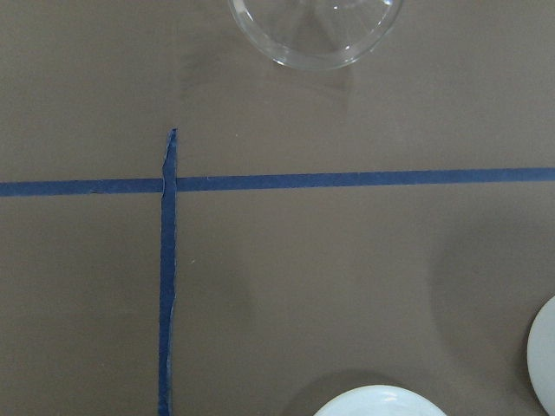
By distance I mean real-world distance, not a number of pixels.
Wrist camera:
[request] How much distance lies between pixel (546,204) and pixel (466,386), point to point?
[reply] 0.135 meters
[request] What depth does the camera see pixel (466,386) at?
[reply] 0.251 meters
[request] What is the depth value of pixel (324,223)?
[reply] 0.266 meters
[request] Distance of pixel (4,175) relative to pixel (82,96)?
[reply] 0.072 meters
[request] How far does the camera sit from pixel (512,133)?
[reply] 0.287 meters
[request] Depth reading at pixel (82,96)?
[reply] 0.273 meters
